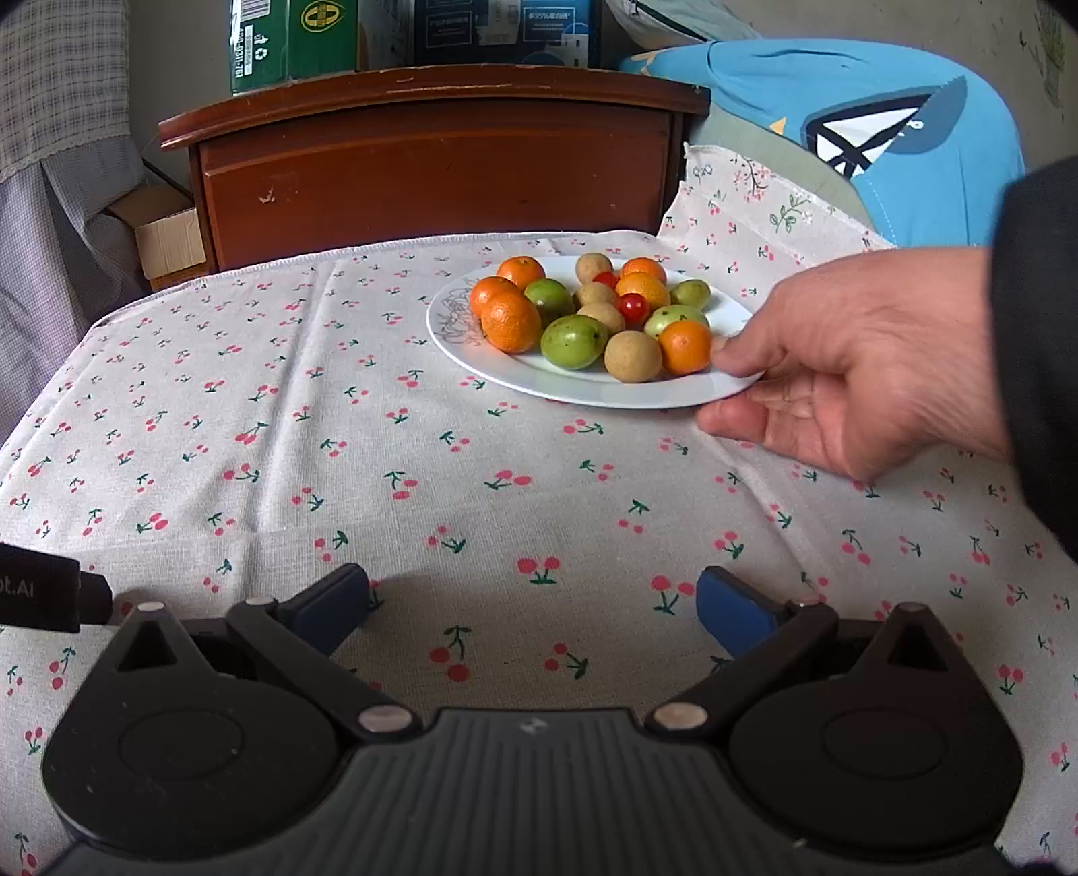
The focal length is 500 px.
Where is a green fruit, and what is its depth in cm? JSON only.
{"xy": [574, 341], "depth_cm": 23.5}
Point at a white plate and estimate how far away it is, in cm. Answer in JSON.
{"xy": [455, 329], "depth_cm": 26.6}
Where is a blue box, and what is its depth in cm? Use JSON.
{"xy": [455, 32], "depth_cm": 46.6}
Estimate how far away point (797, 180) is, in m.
0.28
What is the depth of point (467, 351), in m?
0.25
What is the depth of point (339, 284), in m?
0.35
